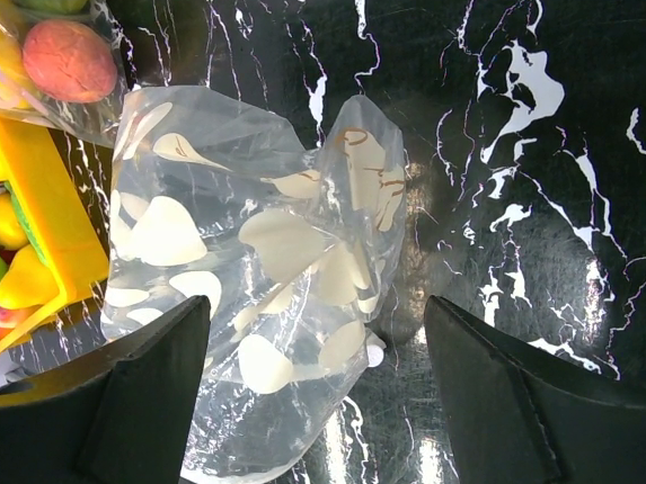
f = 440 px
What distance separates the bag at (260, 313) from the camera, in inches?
6.9 in
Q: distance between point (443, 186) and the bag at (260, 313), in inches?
5.2 in
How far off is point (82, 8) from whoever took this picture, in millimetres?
365 mm
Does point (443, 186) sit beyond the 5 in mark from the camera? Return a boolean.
true
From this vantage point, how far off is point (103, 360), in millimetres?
90 mm
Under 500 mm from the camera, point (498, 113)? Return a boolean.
true
